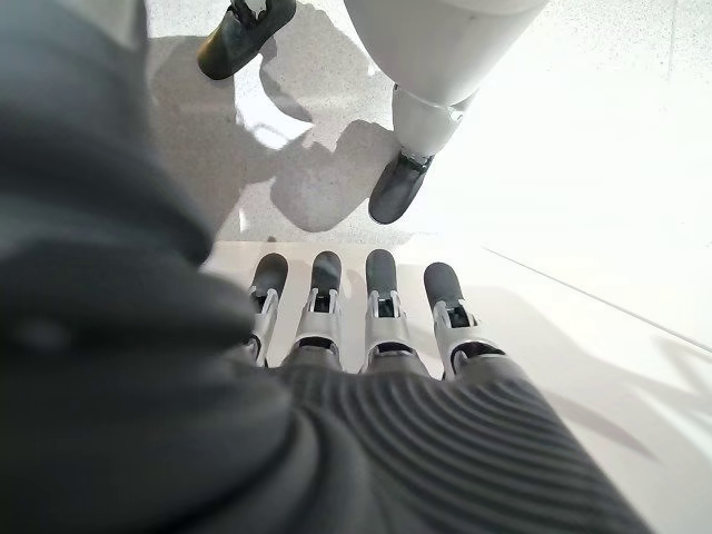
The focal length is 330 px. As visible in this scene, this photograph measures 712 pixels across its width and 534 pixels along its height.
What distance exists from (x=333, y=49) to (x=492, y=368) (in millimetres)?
597

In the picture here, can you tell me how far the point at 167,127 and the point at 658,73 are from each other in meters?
0.808

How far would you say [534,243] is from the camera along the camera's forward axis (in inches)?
22.21

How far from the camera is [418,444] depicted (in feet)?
0.186

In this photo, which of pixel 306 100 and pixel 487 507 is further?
pixel 306 100

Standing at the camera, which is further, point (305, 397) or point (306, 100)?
point (306, 100)

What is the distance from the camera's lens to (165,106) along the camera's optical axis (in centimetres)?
58.9

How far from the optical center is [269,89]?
56.1cm

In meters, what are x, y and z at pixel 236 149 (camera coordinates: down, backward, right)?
(-0.209, -0.584, -0.159)

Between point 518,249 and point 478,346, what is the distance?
1.840 feet

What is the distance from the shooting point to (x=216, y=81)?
1.872 ft

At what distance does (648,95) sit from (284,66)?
580mm

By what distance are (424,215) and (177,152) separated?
45.4 cm

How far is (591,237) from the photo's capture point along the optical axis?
1.797 ft

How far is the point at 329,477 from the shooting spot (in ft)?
0.164

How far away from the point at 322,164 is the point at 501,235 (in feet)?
1.082

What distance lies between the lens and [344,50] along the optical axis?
0.537m

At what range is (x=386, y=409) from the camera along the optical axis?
62 millimetres

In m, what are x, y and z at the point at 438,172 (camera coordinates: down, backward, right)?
(-0.164, -0.569, 0.190)

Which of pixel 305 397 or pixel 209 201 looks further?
pixel 209 201

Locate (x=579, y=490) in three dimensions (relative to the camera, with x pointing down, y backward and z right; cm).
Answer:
(3.5, -5.1, 3.9)
